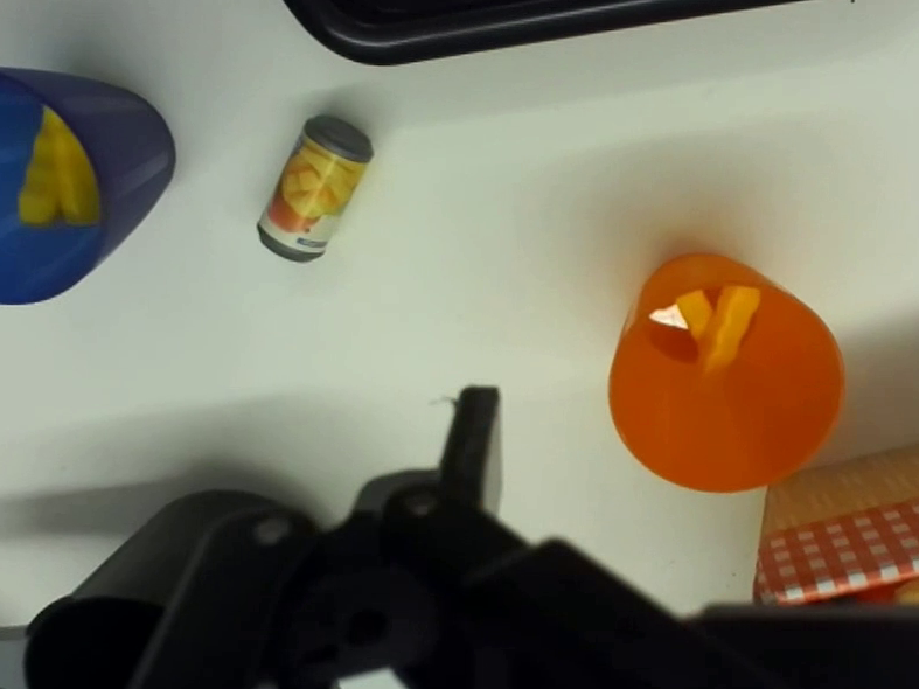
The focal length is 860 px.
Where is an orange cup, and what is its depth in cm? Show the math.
Pixel: (722, 427)
Edges: (679, 484), (772, 282)
Span in pixels = √((772 − 679)² + (484 − 282)²) = 222 px
True span ≈ 8.3 cm
Distance = focal length × true span / span in pixels = 860 × 8.3 / 222 = 32.2 cm
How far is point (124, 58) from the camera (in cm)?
33.1
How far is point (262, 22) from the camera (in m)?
0.32
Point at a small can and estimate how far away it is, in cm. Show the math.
Pixel: (317, 182)
Edges: (281, 254), (347, 123)
Span in pixels = √((347 − 281)² + (254 − 123)²) = 147 px
True span ≈ 5.6 cm
Distance = focal length × true span / span in pixels = 860 × 5.6 / 147 = 32.8 cm
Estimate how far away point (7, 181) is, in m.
0.32
